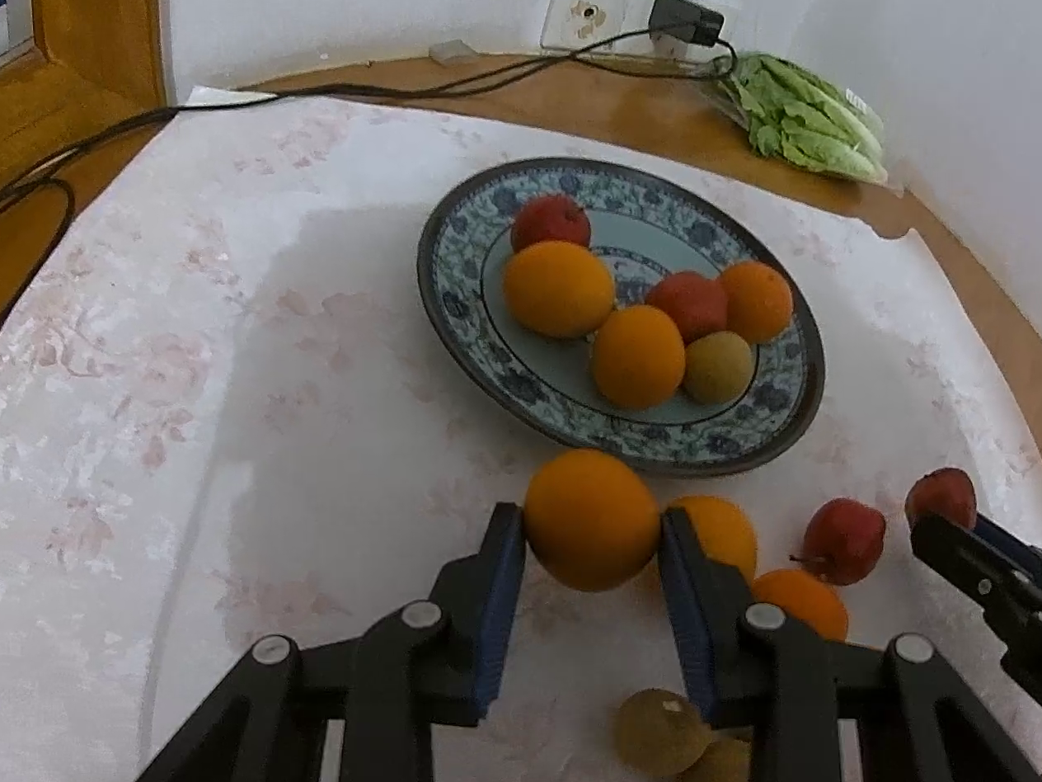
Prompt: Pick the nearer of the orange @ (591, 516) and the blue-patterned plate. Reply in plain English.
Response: The orange is closer to the camera.

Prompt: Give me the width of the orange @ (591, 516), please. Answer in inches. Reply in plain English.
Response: That'd be about 1.2 inches.

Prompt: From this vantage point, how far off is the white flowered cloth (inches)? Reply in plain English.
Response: Looks like 5.1 inches.

